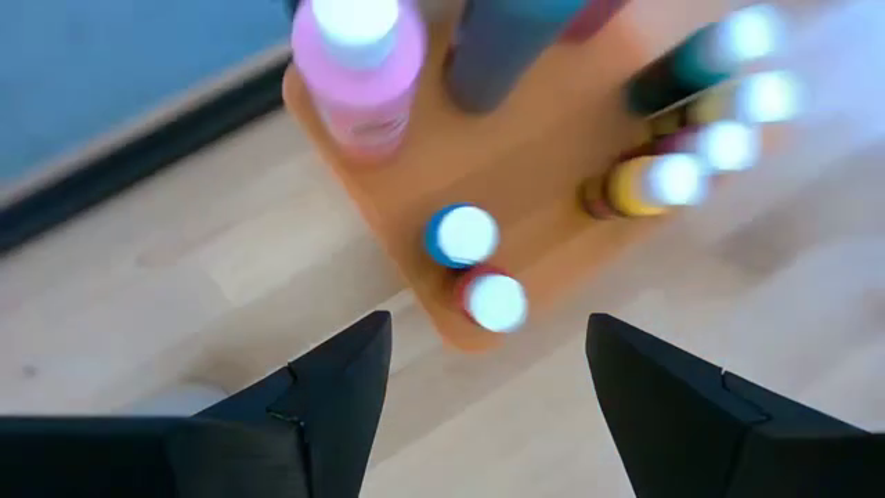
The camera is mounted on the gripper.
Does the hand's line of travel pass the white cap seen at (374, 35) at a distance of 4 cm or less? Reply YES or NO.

NO

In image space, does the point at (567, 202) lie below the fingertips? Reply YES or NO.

NO

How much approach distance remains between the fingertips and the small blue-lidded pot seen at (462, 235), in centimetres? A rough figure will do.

around 10 cm

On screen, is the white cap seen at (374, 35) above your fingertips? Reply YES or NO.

YES

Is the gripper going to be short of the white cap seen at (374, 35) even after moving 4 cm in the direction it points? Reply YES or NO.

YES

